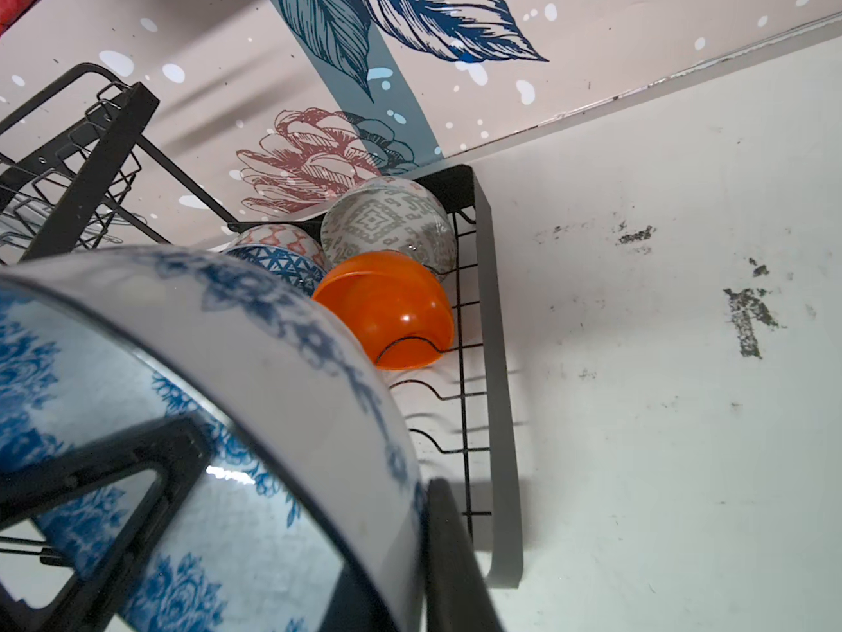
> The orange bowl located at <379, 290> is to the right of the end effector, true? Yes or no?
No.
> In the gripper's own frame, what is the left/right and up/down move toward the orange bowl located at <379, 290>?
2.4 centimeters to the left, 8.1 centimeters down.
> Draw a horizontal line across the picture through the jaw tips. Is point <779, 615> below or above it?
Below.
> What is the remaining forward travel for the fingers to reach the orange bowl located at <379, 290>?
22.0 centimeters.
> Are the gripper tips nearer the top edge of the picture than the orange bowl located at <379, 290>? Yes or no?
No.
